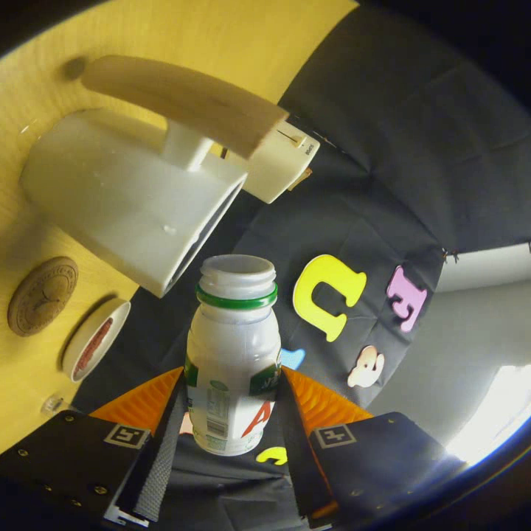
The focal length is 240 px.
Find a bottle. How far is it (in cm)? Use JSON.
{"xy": [232, 346], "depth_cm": 10.5}
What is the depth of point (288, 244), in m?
0.902
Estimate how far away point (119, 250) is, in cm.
9.8
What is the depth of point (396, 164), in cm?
86.5
